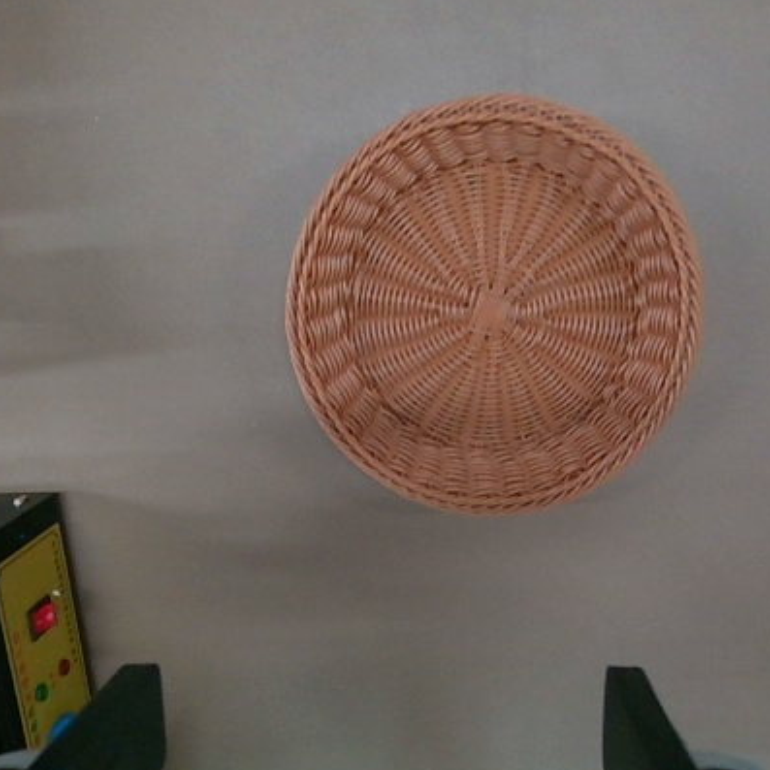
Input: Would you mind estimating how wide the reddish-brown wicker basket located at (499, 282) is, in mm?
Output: Looks like 290mm.
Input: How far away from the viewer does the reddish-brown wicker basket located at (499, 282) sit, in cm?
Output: The reddish-brown wicker basket located at (499, 282) sits about 56.2cm away.
